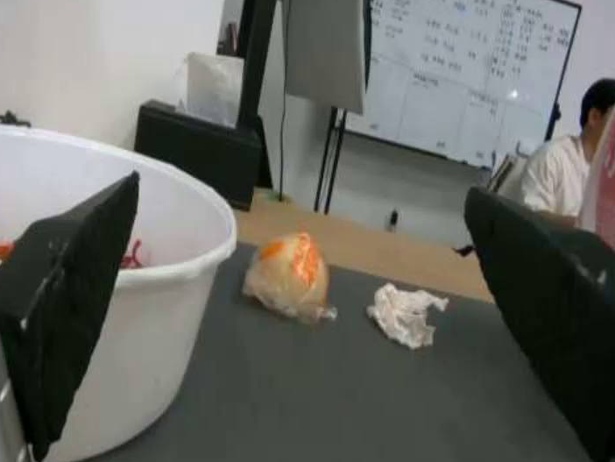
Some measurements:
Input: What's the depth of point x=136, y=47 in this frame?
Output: From the lens, point x=136, y=47 is about 0.721 meters away.
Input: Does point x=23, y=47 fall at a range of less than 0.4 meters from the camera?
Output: No.
